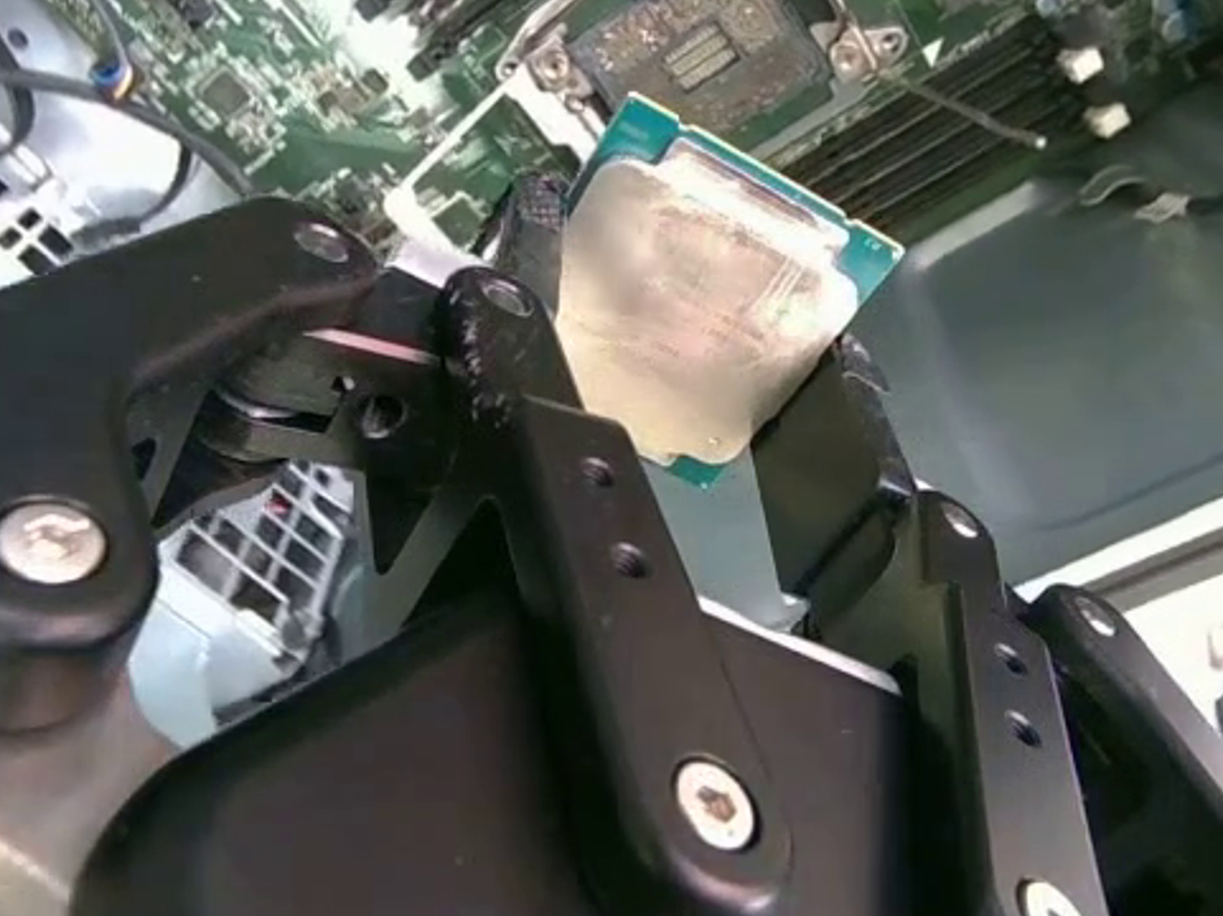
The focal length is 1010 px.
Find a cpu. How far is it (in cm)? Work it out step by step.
Location: (708, 311)
Endpoints: (565, 229), (810, 373)
Size in the image = √((810 − 565)² + (373 − 229)²) = 284 px
Physical size ≈ 4.2 cm
Depth = focal length × physical size ÷ size in the image = 1010 × 4.2 ÷ 284 = 14.9 cm
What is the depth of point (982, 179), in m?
0.309
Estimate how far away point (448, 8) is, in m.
0.280
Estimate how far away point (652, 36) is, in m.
0.284
